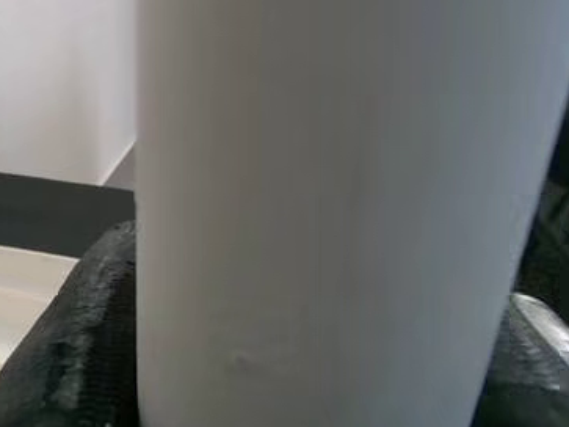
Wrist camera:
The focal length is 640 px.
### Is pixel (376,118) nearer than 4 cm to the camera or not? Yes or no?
no

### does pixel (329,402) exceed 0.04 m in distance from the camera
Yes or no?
yes

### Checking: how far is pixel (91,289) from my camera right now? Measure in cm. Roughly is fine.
7

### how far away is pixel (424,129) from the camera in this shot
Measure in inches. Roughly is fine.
2

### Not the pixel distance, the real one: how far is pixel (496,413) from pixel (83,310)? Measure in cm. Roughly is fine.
4

